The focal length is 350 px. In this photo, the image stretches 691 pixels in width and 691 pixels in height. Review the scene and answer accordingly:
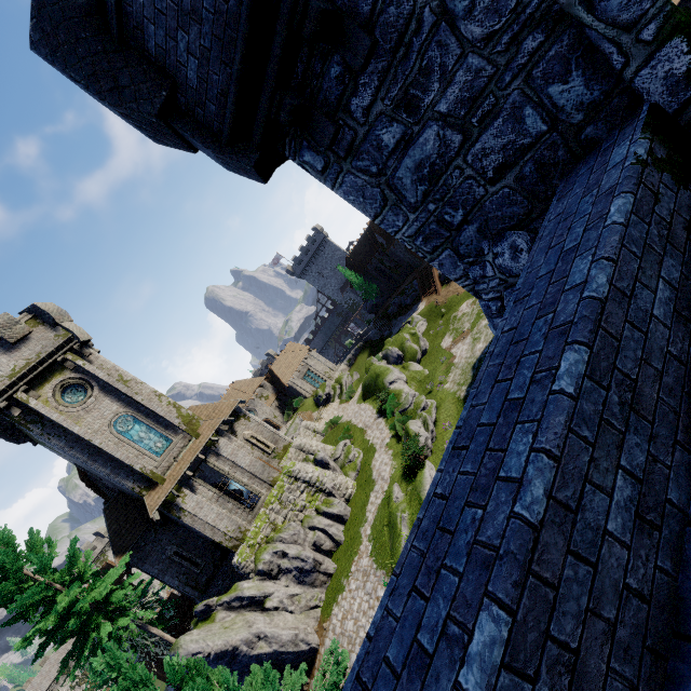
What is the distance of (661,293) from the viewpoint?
251cm

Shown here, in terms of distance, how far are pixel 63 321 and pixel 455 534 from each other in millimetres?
29062

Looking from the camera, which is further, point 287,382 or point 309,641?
point 287,382

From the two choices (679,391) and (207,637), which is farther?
(207,637)

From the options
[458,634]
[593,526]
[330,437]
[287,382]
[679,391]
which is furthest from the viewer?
[287,382]

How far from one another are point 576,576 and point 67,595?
75.3ft

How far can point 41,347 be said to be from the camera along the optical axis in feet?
72.3

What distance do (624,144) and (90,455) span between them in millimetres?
26962

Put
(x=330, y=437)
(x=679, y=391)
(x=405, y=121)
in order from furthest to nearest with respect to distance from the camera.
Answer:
(x=330, y=437) > (x=405, y=121) > (x=679, y=391)

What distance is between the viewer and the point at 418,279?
4472 cm

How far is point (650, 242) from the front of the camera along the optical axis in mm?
2627

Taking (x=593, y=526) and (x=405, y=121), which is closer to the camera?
(x=593, y=526)

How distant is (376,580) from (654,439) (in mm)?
18459

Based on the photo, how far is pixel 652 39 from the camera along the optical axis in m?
2.96

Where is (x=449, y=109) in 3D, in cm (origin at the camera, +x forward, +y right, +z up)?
(405, 122, 277)

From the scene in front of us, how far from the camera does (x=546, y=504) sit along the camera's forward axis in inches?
69.8

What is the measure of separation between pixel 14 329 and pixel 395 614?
28.6 m

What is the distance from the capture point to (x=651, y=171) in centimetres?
289

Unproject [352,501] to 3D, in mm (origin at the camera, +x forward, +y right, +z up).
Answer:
(24391, 495, -11014)

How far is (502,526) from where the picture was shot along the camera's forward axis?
1821 millimetres

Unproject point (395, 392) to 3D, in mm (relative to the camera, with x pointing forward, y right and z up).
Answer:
(29922, 4348, -4068)

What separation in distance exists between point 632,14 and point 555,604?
445 centimetres

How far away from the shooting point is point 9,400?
20500 mm
